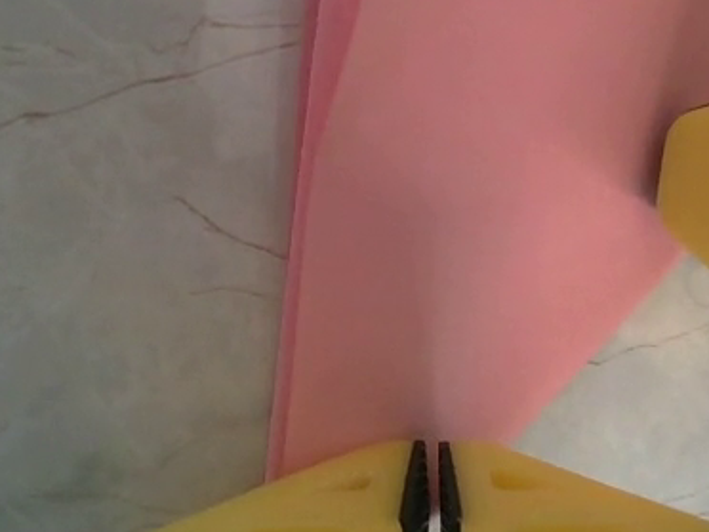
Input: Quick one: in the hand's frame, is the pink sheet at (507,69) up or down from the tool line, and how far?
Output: Up 0.048 m.
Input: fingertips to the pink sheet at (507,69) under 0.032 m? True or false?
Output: False.
